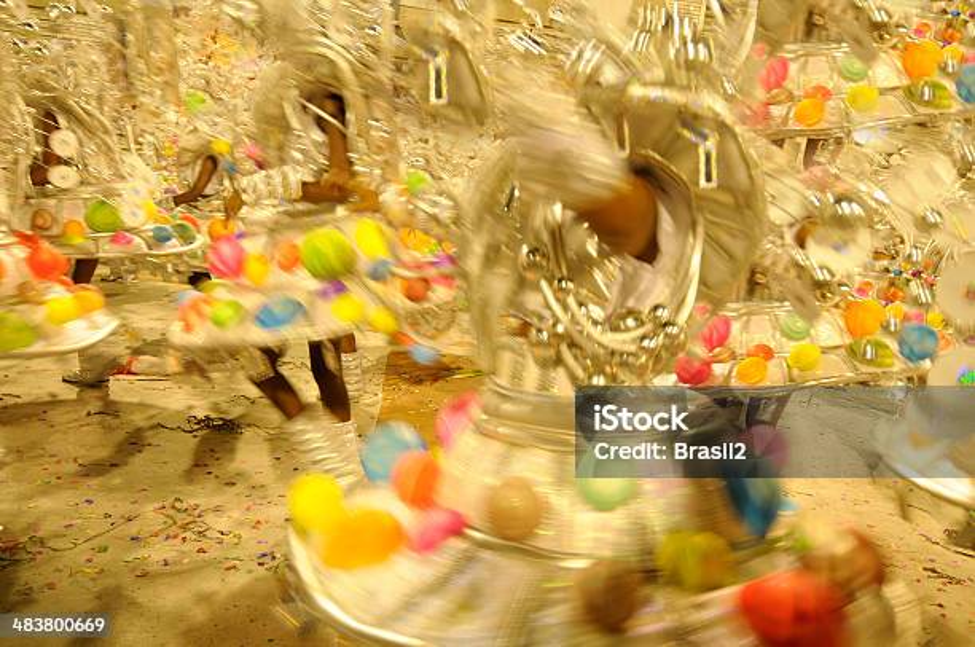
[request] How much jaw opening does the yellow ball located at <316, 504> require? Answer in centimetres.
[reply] about 7 cm
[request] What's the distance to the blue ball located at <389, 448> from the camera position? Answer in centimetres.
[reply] about 145 cm
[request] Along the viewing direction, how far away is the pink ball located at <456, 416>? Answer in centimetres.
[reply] about 153 cm
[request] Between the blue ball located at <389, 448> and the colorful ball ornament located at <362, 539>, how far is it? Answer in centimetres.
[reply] about 17 cm
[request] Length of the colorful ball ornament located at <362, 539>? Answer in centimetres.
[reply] about 9 cm
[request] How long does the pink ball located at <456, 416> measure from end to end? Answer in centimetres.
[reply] about 8 cm
